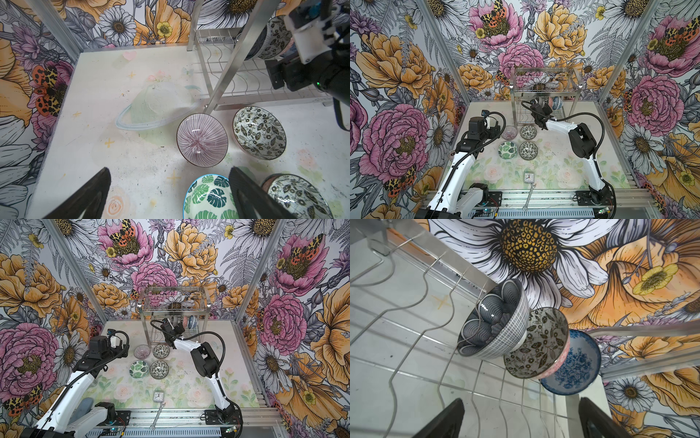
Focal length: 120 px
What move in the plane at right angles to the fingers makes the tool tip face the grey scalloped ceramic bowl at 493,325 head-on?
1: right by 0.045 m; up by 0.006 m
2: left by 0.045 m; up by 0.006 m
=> 2
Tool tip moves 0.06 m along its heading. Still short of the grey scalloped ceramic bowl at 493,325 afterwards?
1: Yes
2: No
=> 1
